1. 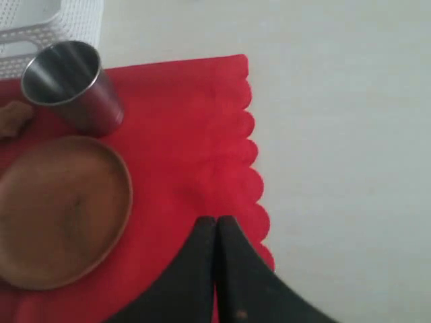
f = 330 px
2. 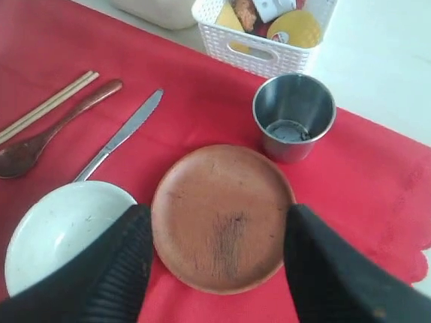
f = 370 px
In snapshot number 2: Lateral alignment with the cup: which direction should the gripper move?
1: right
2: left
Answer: 1
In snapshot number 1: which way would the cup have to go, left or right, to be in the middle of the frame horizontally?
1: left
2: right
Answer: 2
